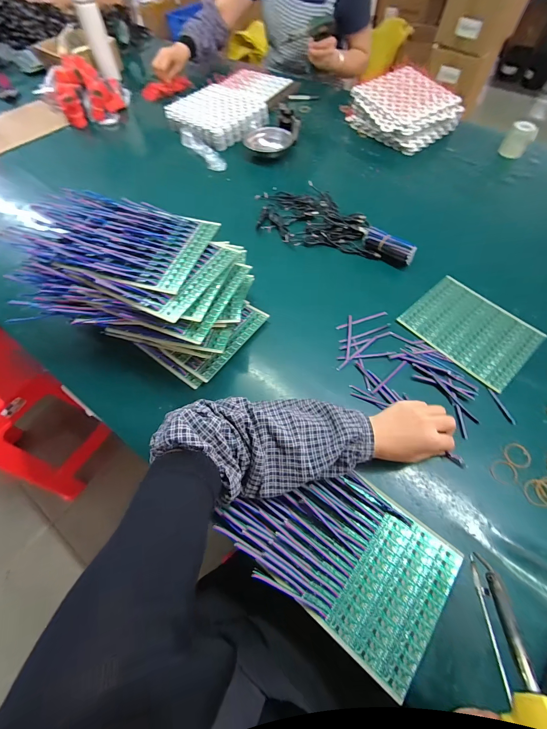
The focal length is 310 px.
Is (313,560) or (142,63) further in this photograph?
(142,63)

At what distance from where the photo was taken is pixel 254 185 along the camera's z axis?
31.55 inches

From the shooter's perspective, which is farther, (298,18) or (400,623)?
(298,18)

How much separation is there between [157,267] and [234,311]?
0.421 ft

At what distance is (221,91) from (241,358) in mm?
1034

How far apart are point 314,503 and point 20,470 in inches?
36.38

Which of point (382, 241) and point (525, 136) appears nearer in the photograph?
point (382, 241)

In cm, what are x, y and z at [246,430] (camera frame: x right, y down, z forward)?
(-3.2, 7.6, 35.5)

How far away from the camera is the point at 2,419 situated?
0.775m

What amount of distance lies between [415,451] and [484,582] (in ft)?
0.454

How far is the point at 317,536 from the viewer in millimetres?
382

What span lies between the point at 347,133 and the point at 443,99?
291 mm

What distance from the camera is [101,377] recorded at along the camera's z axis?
1.641ft

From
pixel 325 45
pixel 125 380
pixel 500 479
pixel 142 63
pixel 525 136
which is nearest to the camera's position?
pixel 500 479

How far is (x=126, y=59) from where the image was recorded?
1.406 metres

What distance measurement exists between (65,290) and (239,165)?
64.2cm

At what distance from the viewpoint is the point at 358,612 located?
13.71 inches

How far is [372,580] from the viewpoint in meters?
0.363

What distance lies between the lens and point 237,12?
121.7 cm

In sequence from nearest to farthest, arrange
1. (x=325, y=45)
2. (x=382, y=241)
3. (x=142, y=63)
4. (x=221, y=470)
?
(x=221, y=470)
(x=382, y=241)
(x=325, y=45)
(x=142, y=63)

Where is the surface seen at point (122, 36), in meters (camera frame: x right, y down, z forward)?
(-0.647, -1.401, 1.309)

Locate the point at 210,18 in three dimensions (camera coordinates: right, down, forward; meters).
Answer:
(-0.235, -1.286, 1.137)

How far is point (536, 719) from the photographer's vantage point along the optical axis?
0.769 feet
